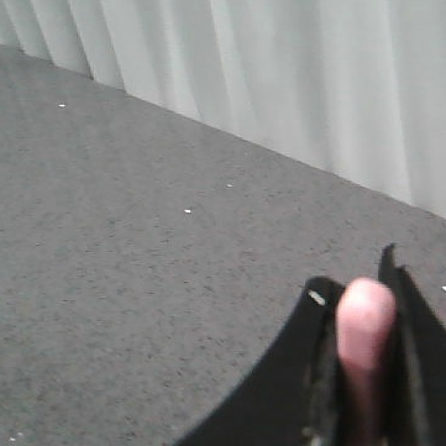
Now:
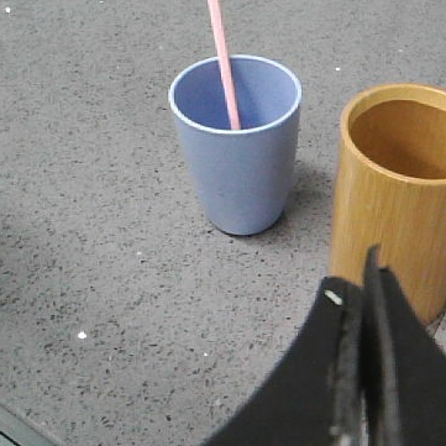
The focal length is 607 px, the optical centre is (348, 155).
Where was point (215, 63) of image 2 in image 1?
out of view
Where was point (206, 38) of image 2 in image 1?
hidden
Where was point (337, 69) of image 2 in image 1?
hidden
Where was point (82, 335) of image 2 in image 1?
out of view
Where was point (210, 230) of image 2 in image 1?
out of view
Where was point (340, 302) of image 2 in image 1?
on the gripper
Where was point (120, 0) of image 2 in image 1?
[186, 316]
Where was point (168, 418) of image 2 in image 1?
out of view
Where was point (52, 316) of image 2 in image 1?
out of view
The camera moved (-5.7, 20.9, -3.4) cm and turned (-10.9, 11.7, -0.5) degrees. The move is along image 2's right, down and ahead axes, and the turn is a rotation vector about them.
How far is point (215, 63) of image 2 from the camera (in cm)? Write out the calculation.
In image 1: out of view, so can't triangulate
Estimated depth ≈ 39.2 cm
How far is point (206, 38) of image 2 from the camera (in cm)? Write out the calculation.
In image 1: hidden, so can't triangulate
Estimated depth ≈ 60.4 cm
